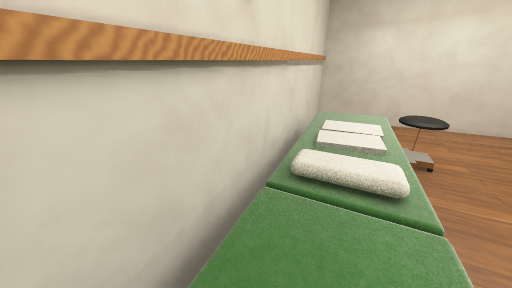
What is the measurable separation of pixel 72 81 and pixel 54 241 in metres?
0.41

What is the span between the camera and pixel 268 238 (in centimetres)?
74.5

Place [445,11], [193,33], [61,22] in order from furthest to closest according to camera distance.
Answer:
[445,11]
[193,33]
[61,22]

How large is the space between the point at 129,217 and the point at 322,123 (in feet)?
6.45

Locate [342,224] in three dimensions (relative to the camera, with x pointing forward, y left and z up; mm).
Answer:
(800, -378, -352)

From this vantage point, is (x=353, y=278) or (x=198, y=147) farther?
(x=198, y=147)

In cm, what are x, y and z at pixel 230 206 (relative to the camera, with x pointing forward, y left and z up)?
(125.7, 17.5, -43.0)

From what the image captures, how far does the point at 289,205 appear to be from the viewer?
913 millimetres

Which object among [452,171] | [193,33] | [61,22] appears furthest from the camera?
[452,171]

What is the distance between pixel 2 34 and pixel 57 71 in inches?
4.15

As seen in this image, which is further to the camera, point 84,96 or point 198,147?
point 198,147

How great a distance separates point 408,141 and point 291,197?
3005mm

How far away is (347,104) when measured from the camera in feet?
12.61

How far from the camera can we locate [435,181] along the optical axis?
1.96 m

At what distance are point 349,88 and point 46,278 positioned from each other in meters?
4.32

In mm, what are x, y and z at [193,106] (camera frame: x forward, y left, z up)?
(809, 276, 166)

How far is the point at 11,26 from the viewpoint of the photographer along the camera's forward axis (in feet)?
1.07

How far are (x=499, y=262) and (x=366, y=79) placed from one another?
10.347 feet

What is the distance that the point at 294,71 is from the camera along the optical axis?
6.819 ft

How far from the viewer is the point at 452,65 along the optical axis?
2.96m

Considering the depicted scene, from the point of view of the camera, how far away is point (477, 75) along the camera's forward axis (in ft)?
9.43

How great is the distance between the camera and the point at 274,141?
185.6 centimetres

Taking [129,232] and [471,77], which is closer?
[129,232]
